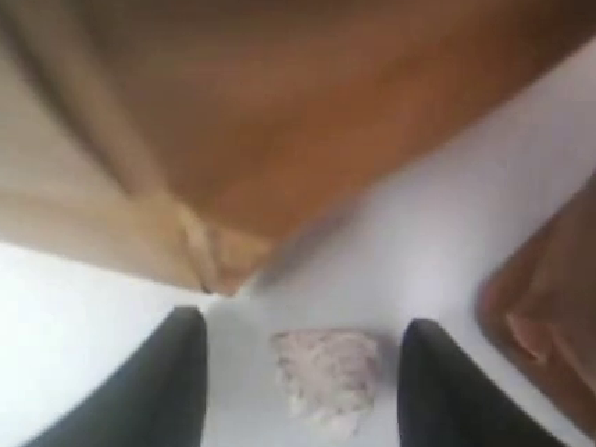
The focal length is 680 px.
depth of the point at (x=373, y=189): 13.9cm.
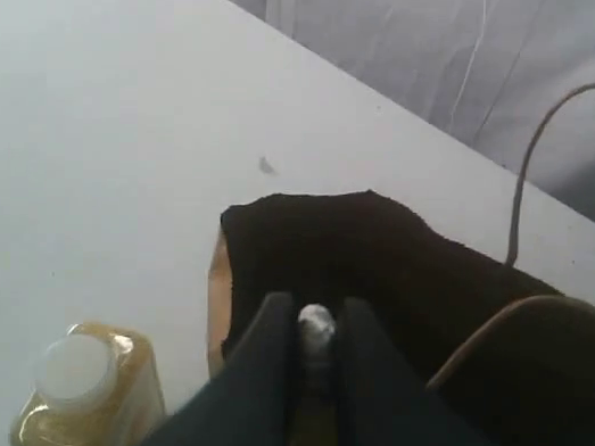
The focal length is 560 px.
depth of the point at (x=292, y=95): 72.9cm.
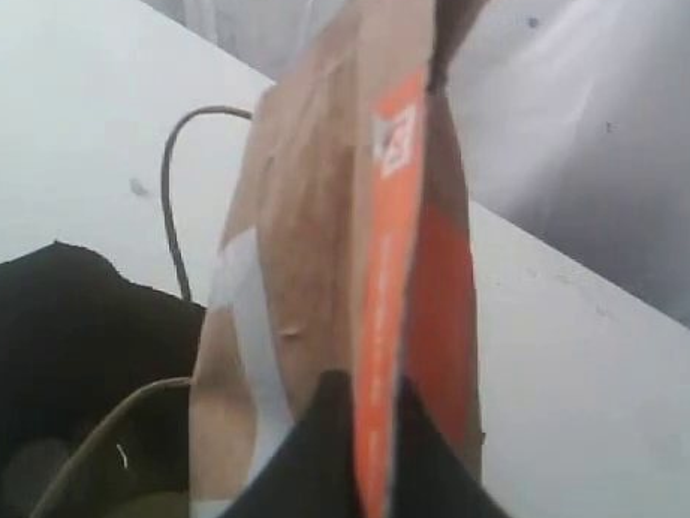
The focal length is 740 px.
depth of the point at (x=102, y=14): 90.0cm.
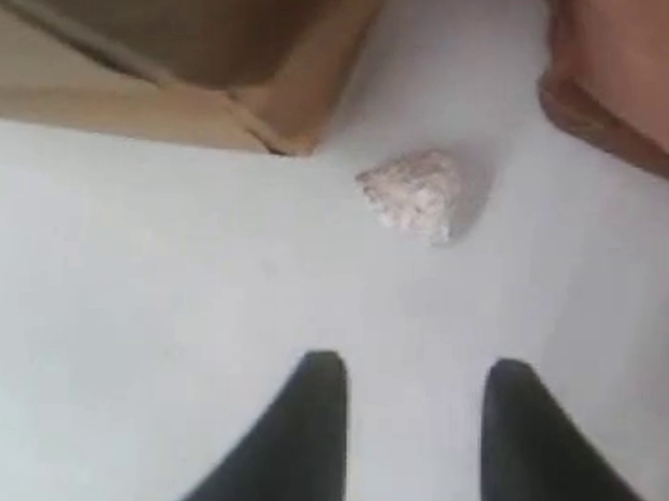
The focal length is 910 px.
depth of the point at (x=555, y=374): 19.5cm.
